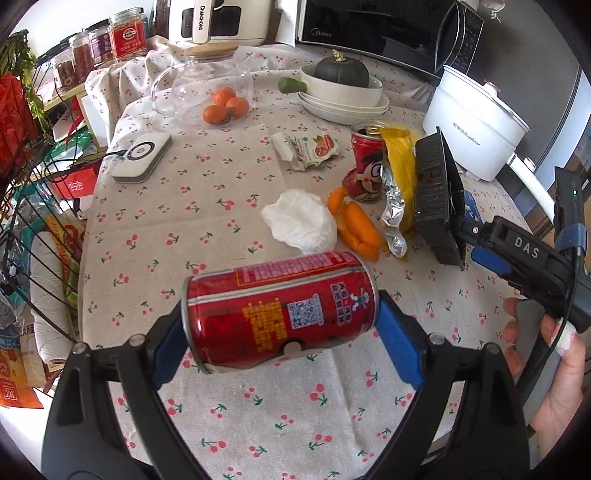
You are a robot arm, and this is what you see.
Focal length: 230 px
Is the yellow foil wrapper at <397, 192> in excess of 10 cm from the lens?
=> Yes.
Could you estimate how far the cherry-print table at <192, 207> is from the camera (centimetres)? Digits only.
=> 21.9
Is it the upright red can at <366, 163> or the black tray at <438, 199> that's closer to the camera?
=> black tray
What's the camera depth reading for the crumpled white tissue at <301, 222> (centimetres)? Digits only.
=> 18.5
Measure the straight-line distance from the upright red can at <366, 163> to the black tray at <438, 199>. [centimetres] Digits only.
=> 8.4
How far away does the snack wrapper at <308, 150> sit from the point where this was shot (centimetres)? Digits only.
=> 28.7
